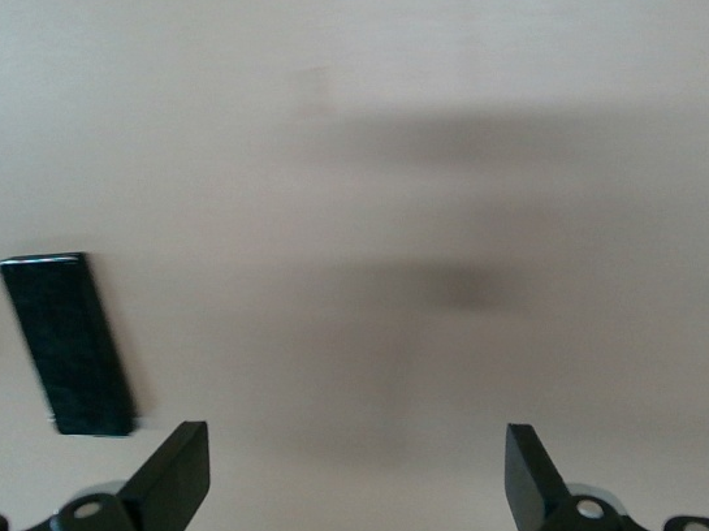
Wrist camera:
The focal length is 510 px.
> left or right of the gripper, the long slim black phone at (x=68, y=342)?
Left.
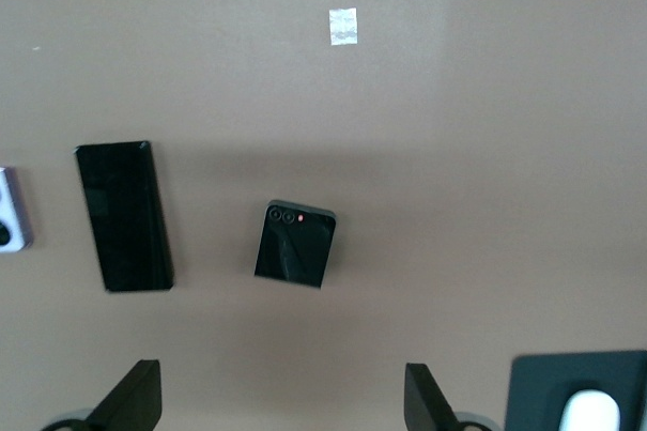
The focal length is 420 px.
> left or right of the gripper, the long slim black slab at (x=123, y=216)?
Left.
